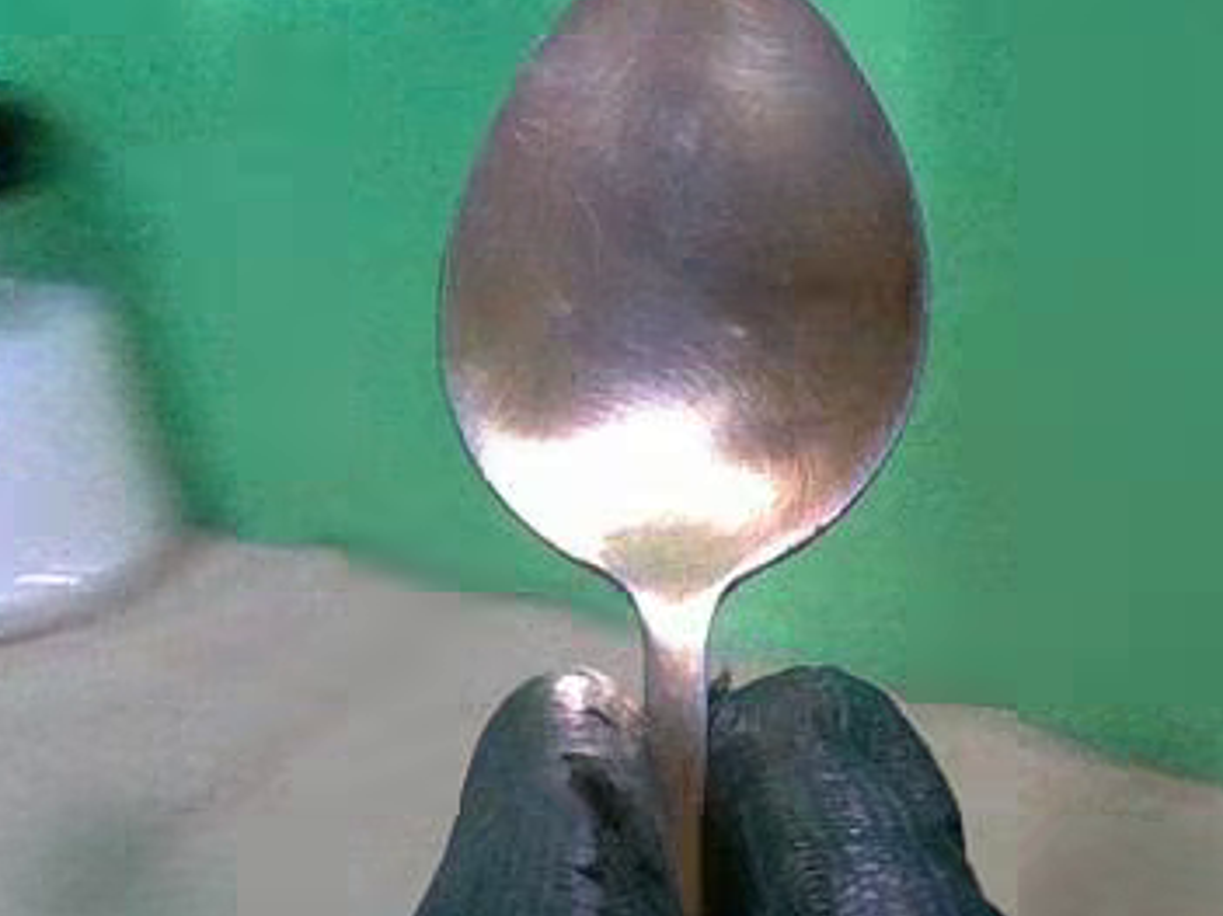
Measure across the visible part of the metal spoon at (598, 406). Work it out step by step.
Actual size ≈ 3.7 cm
Opposite edges: (443, 346), (852, 504)
Size in pixels = √((852 - 443)² + (504 - 346)²) = 438 px
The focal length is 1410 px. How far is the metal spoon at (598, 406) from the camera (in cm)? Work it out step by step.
Depth = focal length · actual size / size in pixels = 1410 · 3.7 / 438 = 11.9 cm
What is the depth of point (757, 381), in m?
0.112
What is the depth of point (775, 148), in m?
0.112
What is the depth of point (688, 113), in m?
0.113
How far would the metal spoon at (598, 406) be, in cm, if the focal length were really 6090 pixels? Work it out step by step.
Depth = focal length · actual size / size in pixels = 6090 · 3.7 / 438 = 51.4 cm
